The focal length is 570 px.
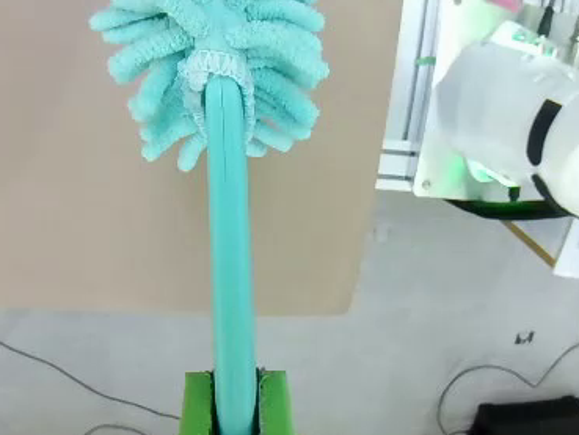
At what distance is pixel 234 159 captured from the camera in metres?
0.13

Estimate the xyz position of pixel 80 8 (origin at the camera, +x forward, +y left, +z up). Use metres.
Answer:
(0.394, 0.155, 0.161)

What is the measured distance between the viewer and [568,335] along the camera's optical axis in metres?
1.76

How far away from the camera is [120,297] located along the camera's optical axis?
1.624 feet

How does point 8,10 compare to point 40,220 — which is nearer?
point 8,10

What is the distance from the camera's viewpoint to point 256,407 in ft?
0.42

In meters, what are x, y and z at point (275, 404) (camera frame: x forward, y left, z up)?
(0.128, 0.003, -0.043)

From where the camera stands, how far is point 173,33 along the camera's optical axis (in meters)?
0.14

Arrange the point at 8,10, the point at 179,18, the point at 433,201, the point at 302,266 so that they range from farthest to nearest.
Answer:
1. the point at 433,201
2. the point at 302,266
3. the point at 8,10
4. the point at 179,18

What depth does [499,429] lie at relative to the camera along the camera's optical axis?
5.637 ft

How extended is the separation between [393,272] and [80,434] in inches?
42.54

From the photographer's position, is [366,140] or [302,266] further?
[302,266]

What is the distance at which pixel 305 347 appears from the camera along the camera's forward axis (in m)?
1.60

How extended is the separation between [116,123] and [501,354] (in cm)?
161.9

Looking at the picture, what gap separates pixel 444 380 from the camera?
1734 millimetres

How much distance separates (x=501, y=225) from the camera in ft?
5.06

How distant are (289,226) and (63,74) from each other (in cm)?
22.9

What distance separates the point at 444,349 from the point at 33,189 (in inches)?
58.42

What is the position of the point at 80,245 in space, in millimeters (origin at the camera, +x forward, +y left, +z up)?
(470, 180, -24)

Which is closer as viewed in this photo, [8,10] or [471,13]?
[8,10]

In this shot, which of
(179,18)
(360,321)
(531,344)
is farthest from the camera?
(531,344)

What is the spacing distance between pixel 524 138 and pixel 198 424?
0.43 metres

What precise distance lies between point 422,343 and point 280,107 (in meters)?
1.60
